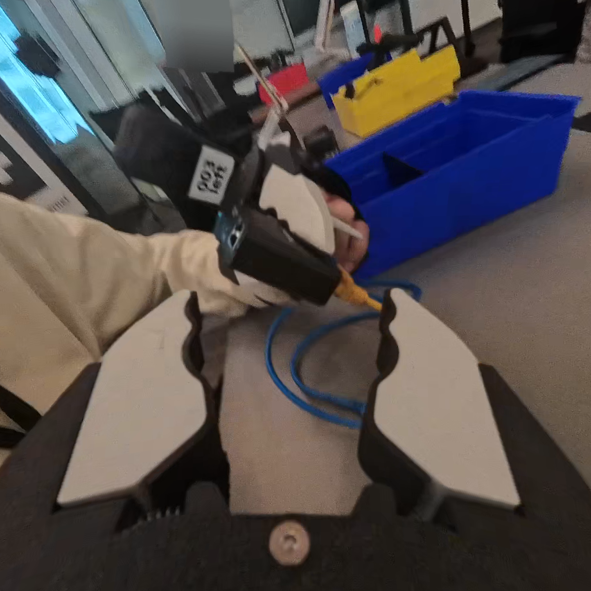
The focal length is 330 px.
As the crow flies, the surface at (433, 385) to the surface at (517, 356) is 0.25 meters.
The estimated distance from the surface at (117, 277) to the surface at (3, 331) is 0.14 meters.
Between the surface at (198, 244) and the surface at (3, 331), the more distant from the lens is the surface at (198, 244).
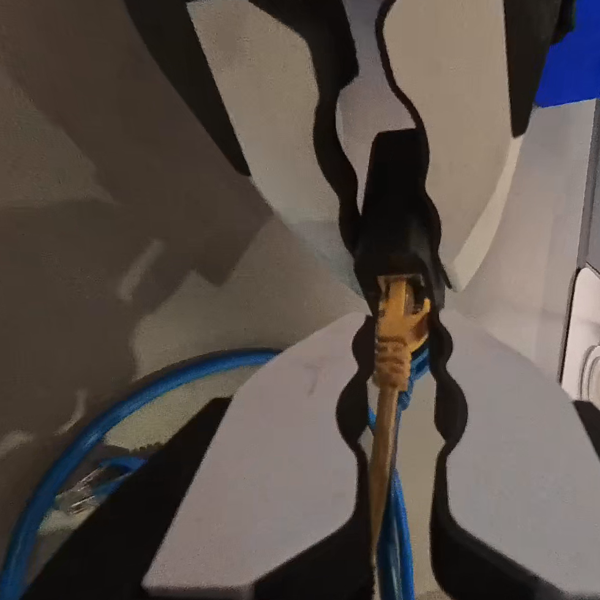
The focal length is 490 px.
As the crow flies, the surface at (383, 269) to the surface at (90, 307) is 0.11 meters.
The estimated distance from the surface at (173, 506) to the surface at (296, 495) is 0.02 meters.
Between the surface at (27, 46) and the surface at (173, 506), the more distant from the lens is the surface at (27, 46).
